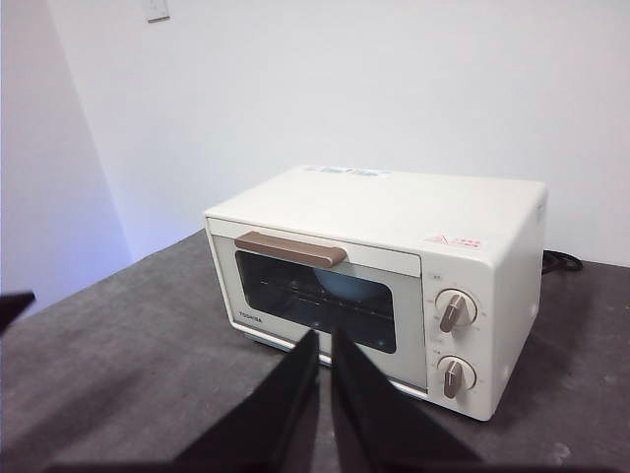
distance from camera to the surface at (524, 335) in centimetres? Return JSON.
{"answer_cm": 51.2}
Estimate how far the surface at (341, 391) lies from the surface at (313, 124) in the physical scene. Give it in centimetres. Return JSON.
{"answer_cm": 81.4}
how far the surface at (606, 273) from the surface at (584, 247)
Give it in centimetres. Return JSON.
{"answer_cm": 5.1}
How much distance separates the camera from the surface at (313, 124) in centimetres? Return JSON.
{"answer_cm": 87.0}
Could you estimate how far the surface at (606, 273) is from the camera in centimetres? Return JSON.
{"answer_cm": 68.7}
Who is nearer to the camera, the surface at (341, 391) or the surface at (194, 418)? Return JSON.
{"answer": "surface at (341, 391)"}
